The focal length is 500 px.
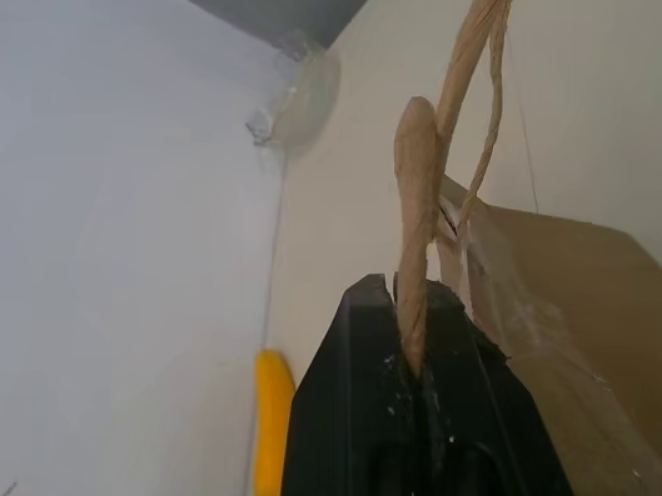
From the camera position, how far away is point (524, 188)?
11.72 inches

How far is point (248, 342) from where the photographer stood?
1.947 ft

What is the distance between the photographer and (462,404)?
6.0 cm

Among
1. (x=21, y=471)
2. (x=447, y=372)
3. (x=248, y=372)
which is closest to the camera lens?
(x=447, y=372)

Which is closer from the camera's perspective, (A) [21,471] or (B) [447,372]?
(B) [447,372]

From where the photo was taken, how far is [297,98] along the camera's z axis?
0.603m

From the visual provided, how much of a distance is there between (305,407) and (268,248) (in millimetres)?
594

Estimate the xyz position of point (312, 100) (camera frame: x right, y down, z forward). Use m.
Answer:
(-0.023, -0.181, 0.605)

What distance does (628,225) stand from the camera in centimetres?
23.5

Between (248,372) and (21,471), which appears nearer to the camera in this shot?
(21,471)

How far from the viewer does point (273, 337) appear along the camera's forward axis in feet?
1.926

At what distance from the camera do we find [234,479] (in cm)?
53.4

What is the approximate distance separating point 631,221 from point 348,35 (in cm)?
48.1

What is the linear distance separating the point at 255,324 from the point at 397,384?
0.559m

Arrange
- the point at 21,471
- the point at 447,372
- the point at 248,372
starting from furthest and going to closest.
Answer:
the point at 248,372
the point at 21,471
the point at 447,372

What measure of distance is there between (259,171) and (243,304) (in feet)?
0.608

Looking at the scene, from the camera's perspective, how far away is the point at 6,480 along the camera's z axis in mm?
426

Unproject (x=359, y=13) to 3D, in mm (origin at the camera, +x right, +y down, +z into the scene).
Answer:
(36, -293, 608)

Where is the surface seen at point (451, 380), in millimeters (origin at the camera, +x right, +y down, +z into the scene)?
(15, 17, 62)

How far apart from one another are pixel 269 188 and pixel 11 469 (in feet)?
1.358

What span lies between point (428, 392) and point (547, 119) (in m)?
0.280

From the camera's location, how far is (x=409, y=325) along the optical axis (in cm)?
7.0
